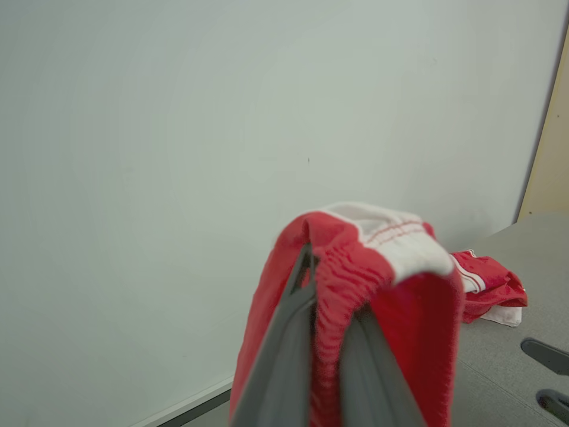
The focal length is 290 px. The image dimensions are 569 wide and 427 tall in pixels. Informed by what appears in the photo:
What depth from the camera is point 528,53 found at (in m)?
0.990

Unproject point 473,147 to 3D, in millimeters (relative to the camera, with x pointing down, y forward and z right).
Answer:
(-244, 987, 690)

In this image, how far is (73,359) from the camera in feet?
1.712

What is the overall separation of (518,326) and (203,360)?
656 mm

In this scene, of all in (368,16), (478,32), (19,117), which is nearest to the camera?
(19,117)

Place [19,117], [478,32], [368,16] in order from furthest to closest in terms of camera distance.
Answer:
[478,32], [368,16], [19,117]

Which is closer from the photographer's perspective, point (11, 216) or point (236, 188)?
point (11, 216)

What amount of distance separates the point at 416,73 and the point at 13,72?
81.8cm

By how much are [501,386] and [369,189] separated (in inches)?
20.78

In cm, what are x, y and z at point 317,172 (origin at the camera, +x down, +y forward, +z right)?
(-9.6, 68.4, 7.9)

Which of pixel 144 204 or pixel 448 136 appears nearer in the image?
pixel 144 204

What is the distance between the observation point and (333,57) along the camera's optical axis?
626mm

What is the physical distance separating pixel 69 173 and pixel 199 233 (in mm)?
223

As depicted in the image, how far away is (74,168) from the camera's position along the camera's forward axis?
46.2 centimetres

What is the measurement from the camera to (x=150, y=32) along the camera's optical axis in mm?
466

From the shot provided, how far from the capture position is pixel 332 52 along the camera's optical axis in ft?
2.043

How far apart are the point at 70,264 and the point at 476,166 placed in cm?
122.6

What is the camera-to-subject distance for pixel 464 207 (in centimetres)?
106.7

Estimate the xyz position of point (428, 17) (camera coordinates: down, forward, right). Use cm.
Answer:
(-51.2, 72.0, 37.3)

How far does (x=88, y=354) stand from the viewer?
20.94 inches

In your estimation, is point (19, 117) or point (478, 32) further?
point (478, 32)

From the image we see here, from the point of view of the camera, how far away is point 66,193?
464 mm

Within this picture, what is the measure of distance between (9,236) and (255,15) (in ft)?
1.737
